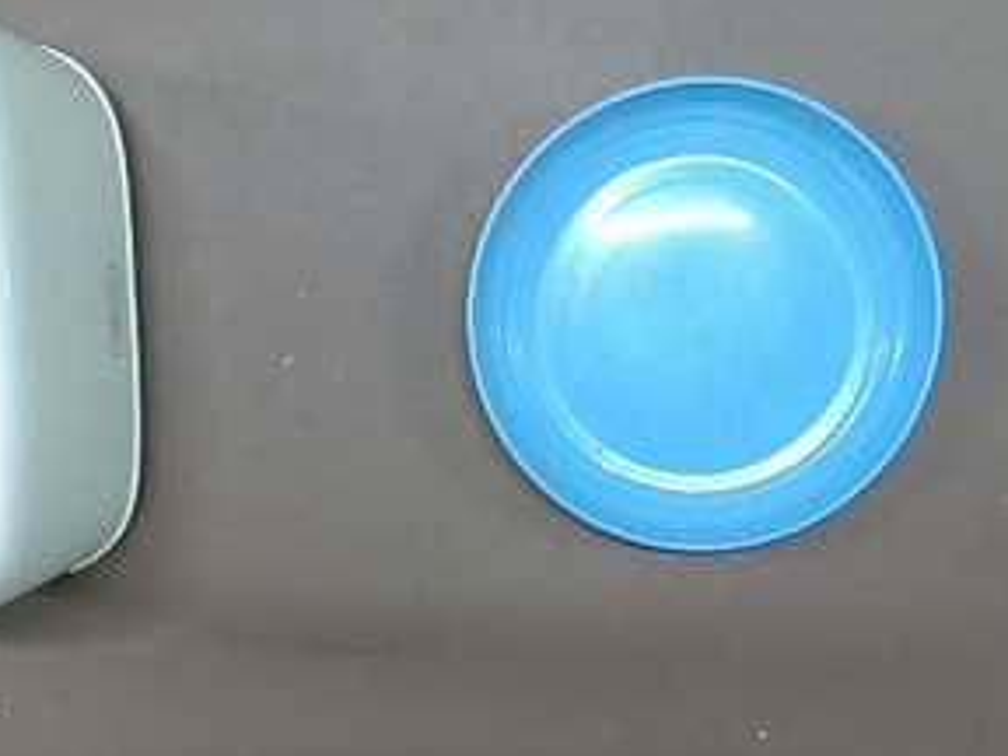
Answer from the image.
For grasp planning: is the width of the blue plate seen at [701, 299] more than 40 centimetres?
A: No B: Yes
A
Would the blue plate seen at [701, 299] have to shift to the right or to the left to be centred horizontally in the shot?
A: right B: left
B
